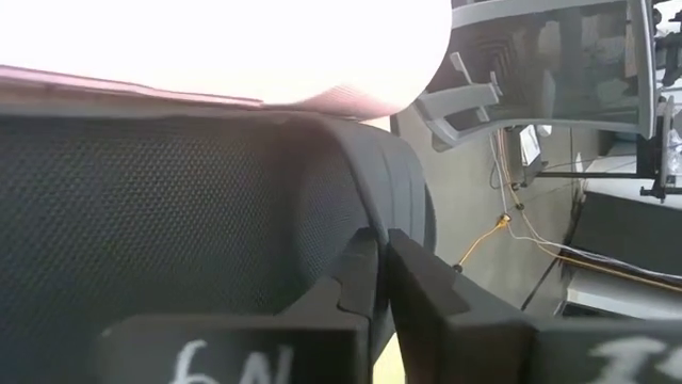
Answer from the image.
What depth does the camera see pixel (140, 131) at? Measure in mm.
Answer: 93
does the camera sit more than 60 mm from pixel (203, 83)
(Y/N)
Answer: Y.
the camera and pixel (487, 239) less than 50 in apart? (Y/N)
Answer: N.
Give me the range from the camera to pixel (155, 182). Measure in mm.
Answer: 96
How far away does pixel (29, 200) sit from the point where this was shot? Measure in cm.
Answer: 7.7
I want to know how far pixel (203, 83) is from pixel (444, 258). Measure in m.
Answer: 2.405
